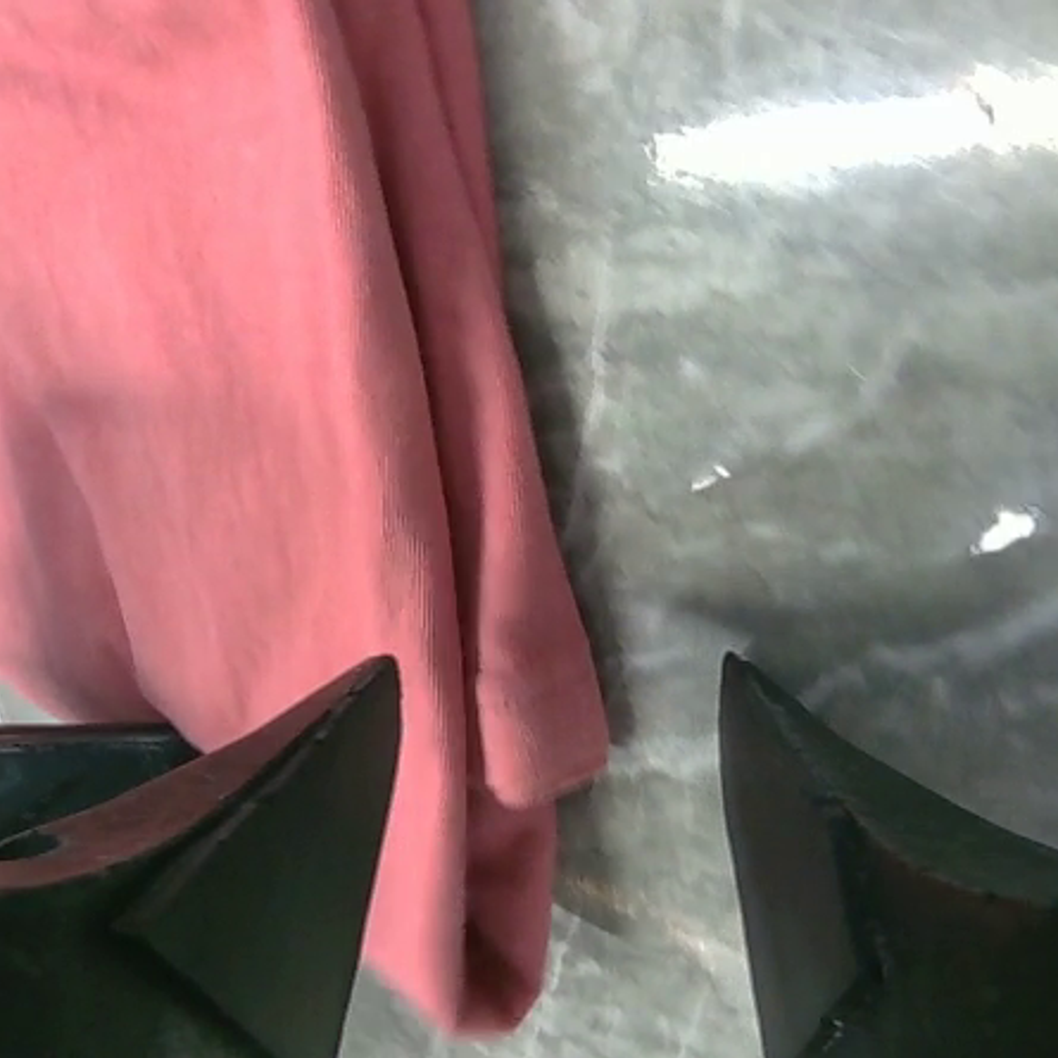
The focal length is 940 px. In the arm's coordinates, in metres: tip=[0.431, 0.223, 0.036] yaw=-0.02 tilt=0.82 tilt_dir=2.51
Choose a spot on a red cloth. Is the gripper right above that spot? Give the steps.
Red cloth: at (177, 243)
Spot straight below the gripper: (634, 636)
Offset right in the picture ≈ -0.088 m
Offset up in the picture ≈ 0.061 m
Picture right, in the arm's axes = (cos(yaw), sin(yaw)) = (cos(-0.02), sin(-0.02)) = (1.000, -0.020)
Picture up, in the arm's axes = (-sin(yaw), cos(yaw)) = (0.020, 1.000)
Move = offset right * picture right + offset up * picture up = -0.088 * (1.000, -0.020) + 0.061 * (0.020, 1.000) = (-0.087, 0.063) m
Goal = tip + move = (0.431, 0.223) + (-0.087, 0.063) = (0.344, 0.286) m
Distance to move = sqrt((-0.087)^2 + 0.063^2) = 0.107 m
Lined up (within 0.02 m)? 0.107 >= 0.02, so no
